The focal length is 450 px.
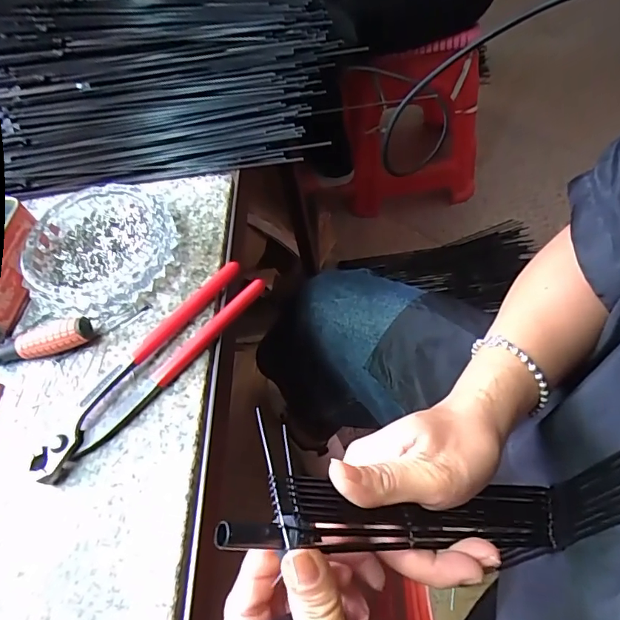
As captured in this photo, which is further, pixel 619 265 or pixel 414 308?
pixel 414 308

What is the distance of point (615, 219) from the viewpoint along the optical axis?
0.908 feet

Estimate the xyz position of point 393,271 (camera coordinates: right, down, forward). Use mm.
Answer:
(250, -113, 1341)

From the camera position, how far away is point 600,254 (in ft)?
0.924

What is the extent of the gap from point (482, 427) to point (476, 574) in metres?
0.069

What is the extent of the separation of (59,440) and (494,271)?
1.175 metres

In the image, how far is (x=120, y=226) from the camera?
0.402 m

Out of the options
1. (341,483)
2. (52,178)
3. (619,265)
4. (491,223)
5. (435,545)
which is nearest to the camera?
(341,483)

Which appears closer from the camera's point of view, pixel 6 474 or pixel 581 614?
pixel 581 614

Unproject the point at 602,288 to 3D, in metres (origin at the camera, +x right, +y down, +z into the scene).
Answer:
(0.183, -0.014, 0.281)

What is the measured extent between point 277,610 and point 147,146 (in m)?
0.444

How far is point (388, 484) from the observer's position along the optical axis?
0.691ft

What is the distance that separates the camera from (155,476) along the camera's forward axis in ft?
0.962

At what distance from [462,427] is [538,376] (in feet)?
0.220

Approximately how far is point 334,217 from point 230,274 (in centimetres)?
113.0

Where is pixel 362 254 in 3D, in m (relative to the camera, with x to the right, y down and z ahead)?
(0.157, -0.165, 1.356)

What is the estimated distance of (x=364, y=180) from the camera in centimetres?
133.4

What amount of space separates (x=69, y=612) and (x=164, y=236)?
0.870 feet

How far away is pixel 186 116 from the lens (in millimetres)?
485

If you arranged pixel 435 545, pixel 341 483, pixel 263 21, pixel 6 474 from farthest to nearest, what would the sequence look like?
pixel 263 21 → pixel 6 474 → pixel 435 545 → pixel 341 483

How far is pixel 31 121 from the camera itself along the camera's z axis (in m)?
0.502

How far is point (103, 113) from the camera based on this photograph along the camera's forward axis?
0.496 m

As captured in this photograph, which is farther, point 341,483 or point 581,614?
point 581,614
